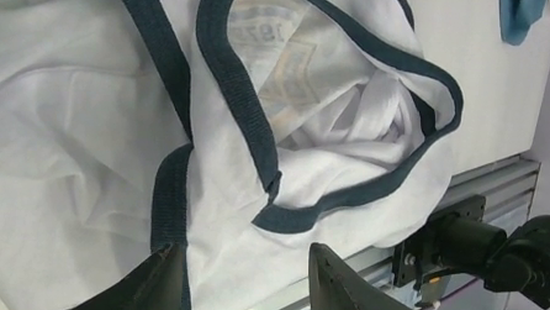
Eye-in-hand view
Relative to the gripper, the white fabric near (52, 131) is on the left.
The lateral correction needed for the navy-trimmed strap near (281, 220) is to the right.
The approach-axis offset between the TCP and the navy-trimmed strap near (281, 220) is 90 millimetres.
